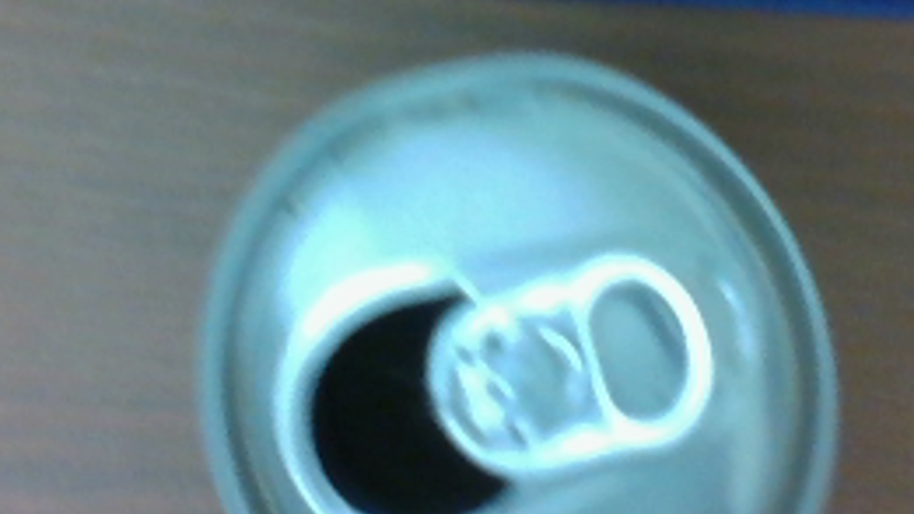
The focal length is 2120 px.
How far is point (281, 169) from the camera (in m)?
0.185
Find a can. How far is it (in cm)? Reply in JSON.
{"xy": [520, 365], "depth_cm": 18.1}
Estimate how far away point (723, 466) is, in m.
0.183
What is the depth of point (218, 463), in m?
0.182
